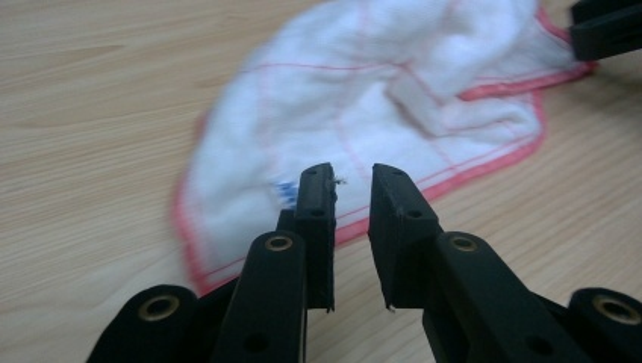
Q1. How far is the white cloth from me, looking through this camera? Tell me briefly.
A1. That's 8 inches.

